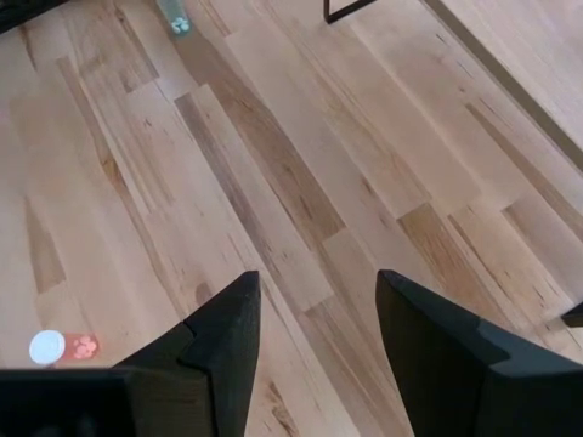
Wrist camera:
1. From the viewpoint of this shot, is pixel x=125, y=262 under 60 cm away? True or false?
True
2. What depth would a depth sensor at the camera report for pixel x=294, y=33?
Roughly 46.2 cm
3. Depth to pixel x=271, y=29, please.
Roughly 46.6 cm
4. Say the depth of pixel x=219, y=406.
Roughly 6.4 cm
